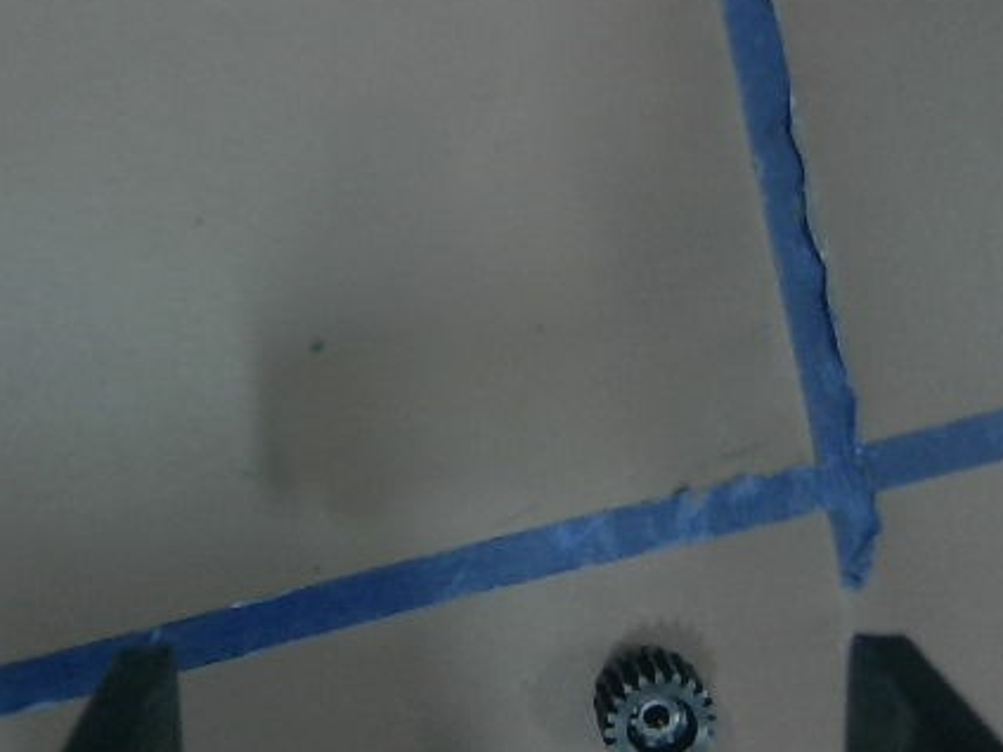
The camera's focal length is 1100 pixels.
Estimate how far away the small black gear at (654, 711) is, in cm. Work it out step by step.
Physical size ≈ 2.2 cm
Opposite edges: (597, 711), (713, 711)
Size in pixels = 713 − 597 = 116 px
Distance = focal length × physical size / size in pixels = 1100 × 2.2 / 116 = 20.9 cm
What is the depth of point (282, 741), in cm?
21.4
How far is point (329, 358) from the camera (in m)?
0.208
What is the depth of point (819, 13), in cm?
20.6
